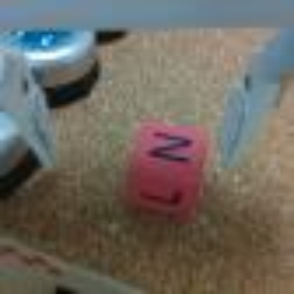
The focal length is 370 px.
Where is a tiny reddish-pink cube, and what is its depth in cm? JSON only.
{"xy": [166, 169], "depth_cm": 17.1}
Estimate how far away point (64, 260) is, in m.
0.18
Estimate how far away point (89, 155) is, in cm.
21.2
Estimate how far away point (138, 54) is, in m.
0.27
